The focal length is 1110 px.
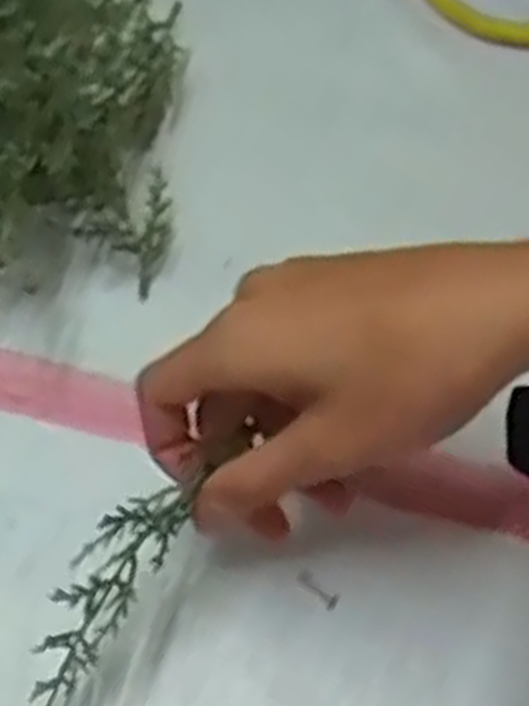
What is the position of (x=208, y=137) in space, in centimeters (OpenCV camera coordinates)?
(-3.1, -11.4, 61.7)

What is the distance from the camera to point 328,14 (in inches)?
23.07

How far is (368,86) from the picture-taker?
595 millimetres

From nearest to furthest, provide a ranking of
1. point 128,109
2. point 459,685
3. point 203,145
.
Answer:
point 459,685, point 128,109, point 203,145

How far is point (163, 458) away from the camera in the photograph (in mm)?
407

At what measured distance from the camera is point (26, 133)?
18.39 inches

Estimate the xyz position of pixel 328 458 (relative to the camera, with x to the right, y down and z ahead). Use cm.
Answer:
(2.0, 3.4, 35.6)

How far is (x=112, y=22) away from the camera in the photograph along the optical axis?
0.517 metres

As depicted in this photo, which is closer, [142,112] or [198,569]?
[198,569]

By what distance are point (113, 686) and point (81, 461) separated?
0.092 metres

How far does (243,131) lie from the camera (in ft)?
2.012

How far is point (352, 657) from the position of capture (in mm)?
422

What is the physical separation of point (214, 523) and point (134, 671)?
7.5cm

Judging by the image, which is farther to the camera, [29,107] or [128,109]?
[128,109]

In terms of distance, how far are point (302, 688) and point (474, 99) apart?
316mm

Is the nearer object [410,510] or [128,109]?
[410,510]

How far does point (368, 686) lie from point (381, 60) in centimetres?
32.2

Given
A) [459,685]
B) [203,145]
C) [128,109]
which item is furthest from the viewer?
[203,145]

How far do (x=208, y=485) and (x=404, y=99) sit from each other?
0.282 meters

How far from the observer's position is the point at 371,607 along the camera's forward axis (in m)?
0.431

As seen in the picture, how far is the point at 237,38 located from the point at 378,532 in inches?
11.39

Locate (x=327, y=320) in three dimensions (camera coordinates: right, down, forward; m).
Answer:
(0.019, -0.009, 0.346)

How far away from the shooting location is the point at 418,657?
424 millimetres
